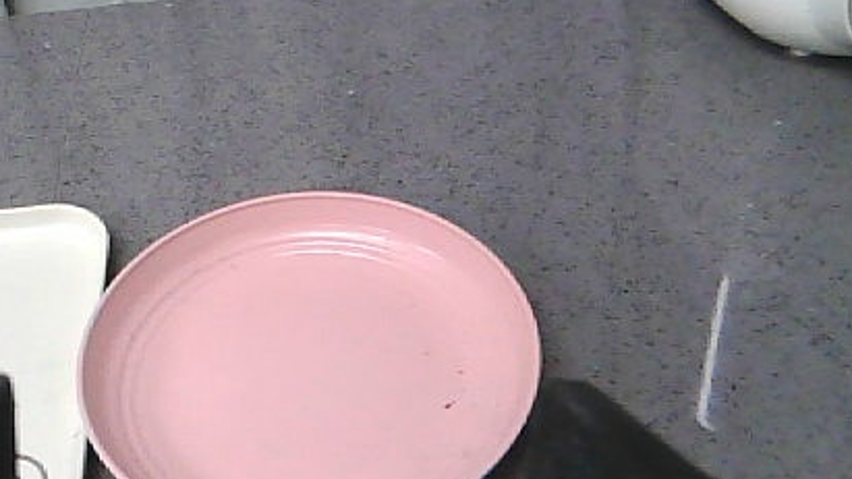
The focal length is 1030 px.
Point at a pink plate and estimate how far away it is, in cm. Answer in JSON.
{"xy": [309, 368], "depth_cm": 46.0}
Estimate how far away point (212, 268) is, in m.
0.503
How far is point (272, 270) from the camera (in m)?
0.505
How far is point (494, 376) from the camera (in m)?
0.436
